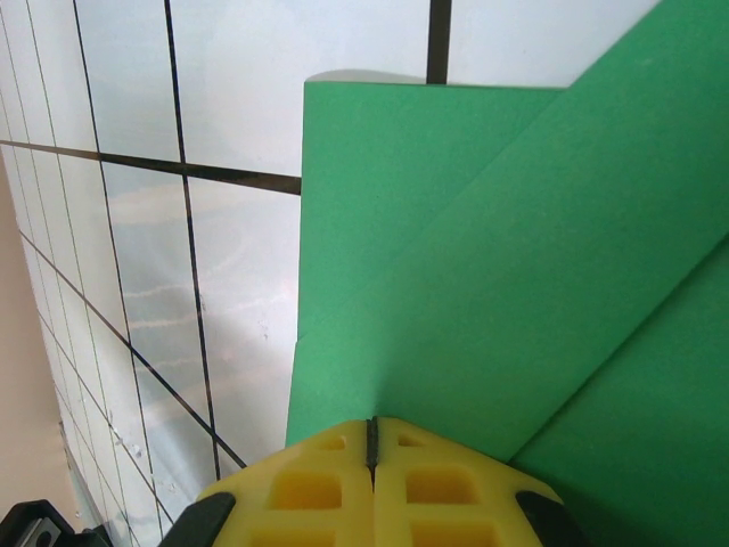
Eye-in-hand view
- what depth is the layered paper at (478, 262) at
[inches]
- Approximately 2.6 in
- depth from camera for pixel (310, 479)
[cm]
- Approximately 7.1 cm
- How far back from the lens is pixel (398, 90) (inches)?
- Approximately 2.9 in
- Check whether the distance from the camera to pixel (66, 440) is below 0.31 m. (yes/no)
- No
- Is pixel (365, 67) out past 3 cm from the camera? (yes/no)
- Yes
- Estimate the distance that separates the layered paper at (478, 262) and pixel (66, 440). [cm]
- Approximately 74.5 cm
